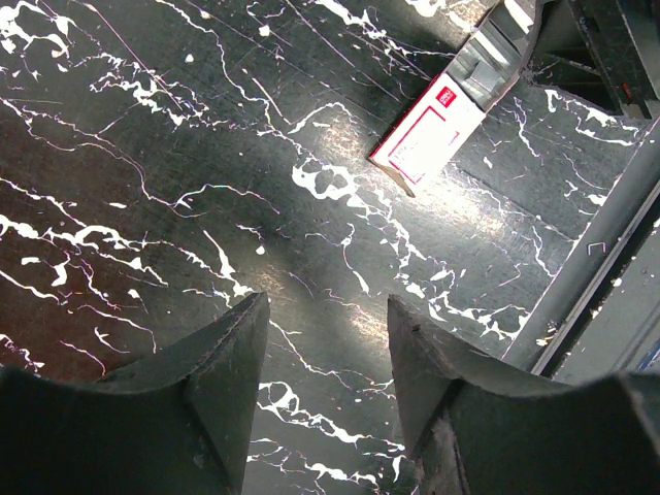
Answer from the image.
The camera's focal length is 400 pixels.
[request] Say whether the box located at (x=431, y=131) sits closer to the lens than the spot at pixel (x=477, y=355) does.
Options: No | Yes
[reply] No
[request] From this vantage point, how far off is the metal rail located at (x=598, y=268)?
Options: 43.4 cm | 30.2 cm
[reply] 30.2 cm
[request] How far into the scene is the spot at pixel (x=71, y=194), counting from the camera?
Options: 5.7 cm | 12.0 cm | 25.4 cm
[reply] 25.4 cm
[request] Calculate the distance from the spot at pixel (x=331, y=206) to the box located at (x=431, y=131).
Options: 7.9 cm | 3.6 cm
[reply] 7.9 cm
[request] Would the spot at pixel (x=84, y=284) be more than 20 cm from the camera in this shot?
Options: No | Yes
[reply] Yes
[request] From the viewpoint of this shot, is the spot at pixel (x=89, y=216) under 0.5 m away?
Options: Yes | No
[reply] Yes
